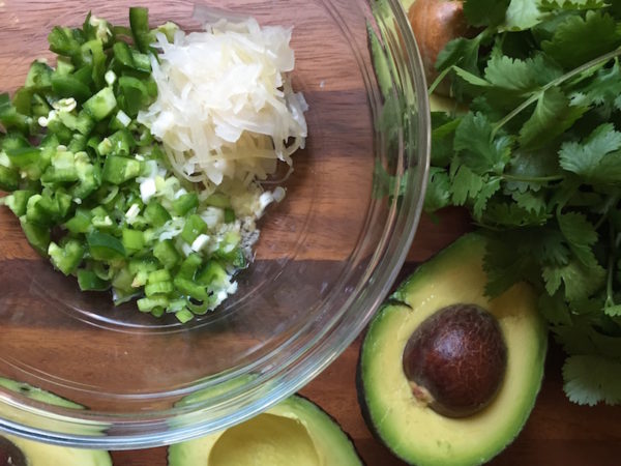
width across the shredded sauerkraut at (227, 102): 0.06 meters
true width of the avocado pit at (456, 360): 0.04 meters
